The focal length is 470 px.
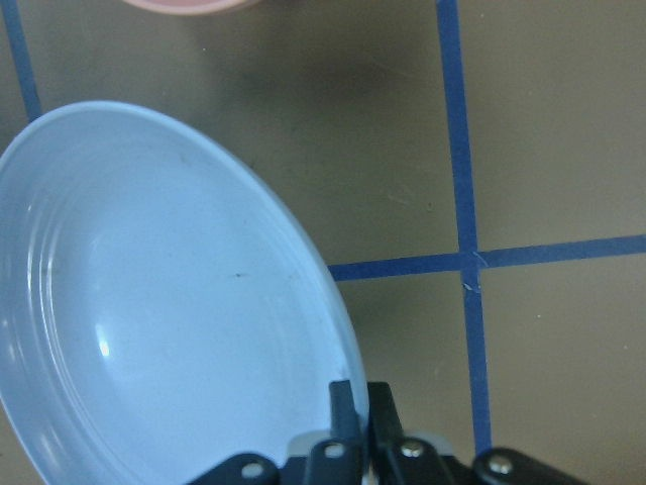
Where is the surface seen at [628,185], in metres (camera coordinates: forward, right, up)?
(0.239, 0.154, 0.028)

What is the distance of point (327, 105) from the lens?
0.822 feet

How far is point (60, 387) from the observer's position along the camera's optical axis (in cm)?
20.6

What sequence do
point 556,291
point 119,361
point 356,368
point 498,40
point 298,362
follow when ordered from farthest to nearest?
point 556,291
point 498,40
point 119,361
point 298,362
point 356,368

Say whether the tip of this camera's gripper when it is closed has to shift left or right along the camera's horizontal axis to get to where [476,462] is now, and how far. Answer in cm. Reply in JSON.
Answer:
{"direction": "right", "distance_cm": 2.3}

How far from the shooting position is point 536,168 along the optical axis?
243mm

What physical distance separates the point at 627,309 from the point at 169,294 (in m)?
0.236

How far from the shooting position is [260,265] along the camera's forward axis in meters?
0.172

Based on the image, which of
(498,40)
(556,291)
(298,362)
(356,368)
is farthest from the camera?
(556,291)

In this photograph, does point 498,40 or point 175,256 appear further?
point 498,40

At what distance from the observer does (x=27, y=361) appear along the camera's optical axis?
0.664ft

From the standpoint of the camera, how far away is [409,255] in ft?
0.858

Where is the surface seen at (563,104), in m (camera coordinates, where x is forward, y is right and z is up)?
(0.235, 0.118, 0.068)

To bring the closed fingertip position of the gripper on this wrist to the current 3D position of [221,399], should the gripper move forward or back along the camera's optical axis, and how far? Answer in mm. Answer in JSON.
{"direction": "forward", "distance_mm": 34}

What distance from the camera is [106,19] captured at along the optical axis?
0.841 ft

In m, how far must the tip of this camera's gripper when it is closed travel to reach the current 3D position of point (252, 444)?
0.061

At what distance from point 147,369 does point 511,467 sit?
15.5 centimetres

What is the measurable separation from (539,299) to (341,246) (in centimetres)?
11.3

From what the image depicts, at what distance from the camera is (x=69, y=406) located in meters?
0.207

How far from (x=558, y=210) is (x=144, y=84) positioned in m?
0.236

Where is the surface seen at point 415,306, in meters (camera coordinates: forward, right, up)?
(0.267, 0.049, -0.038)

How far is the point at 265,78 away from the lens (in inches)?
9.91

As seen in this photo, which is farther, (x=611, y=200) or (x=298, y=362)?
(x=611, y=200)

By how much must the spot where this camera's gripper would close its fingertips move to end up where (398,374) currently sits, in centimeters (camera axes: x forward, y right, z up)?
(11.7, 3.0, -2.0)

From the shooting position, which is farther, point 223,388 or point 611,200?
point 611,200

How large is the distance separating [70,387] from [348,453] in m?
0.154

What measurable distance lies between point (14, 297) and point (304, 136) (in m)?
0.156
